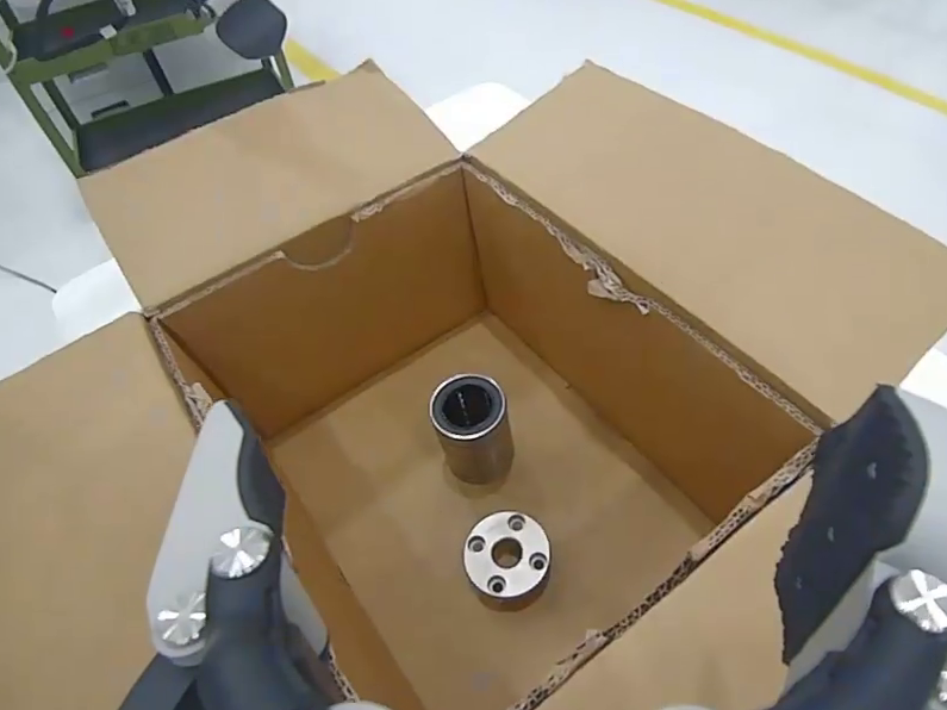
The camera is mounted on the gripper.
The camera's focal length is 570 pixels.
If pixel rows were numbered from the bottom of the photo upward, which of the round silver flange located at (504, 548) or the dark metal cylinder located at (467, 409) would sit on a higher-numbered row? The dark metal cylinder.
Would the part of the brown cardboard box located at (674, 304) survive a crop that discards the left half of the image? Yes.
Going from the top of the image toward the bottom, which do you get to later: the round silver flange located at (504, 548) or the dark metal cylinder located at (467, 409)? The round silver flange.
